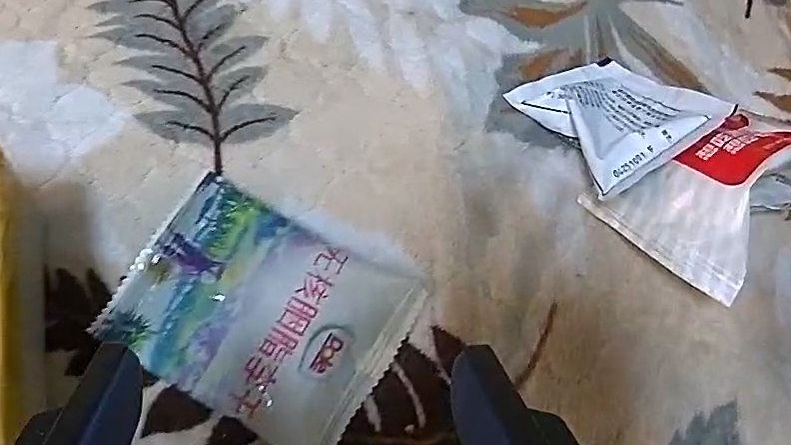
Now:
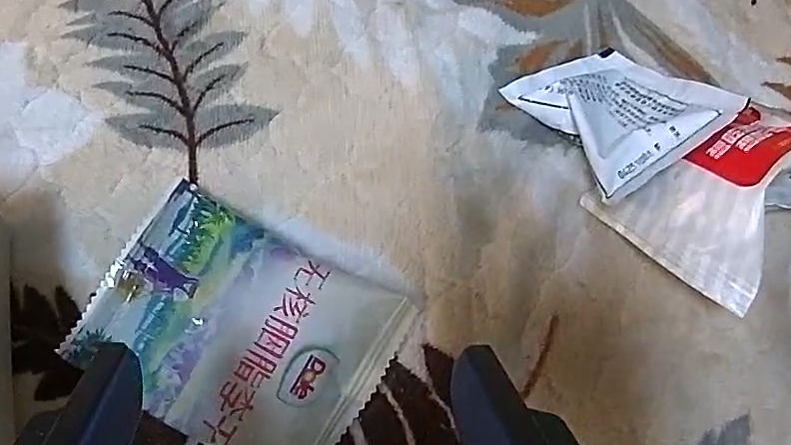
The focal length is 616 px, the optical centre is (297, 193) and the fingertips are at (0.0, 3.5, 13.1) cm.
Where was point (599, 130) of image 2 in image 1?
[596, 133]
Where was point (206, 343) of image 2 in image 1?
[232, 322]
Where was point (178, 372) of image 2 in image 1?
[205, 348]
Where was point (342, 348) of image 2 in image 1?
[358, 328]
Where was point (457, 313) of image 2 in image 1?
[464, 297]
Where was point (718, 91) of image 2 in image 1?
[709, 98]
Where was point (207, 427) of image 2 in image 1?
[232, 399]
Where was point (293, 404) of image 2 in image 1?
[312, 378]
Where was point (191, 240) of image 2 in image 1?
[217, 227]
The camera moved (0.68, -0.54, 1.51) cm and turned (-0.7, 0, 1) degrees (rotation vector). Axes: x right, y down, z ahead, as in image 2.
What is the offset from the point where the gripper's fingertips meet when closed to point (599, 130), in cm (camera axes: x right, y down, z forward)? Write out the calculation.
Same point in image 1: (596, 133)
Lens distortion: too large to triangulate
Estimated depth ~ 19.5 cm
Right of the camera ~ 10.5 cm
Down from the camera ~ -2.2 cm
From the fingertips = (right, down, depth) - fingertips = (10.5, -2.2, 19.5) - (0.0, 3.5, 13.1) = (10.5, -5.7, 6.4) cm
Between the fingers? no
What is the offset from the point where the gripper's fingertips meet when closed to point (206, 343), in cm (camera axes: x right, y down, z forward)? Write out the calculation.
Same point in image 1: (232, 322)
Lens distortion: too large to triangulate
Estimated depth ~ 17.0 cm
Right of the camera = (x - centre x) * depth / focal length = (206 - 297) * 17.0 / 616 = -2.5 cm
Down from the camera = (y - centre y) * depth / focal length = (343 - 193) * 17.0 / 616 = 4.1 cm
From the fingertips = (right, down, depth) - fingertips = (-2.5, 4.1, 17.0) - (0.0, 3.5, 13.1) = (-2.5, 0.6, 3.9) cm
Between the fingers? no
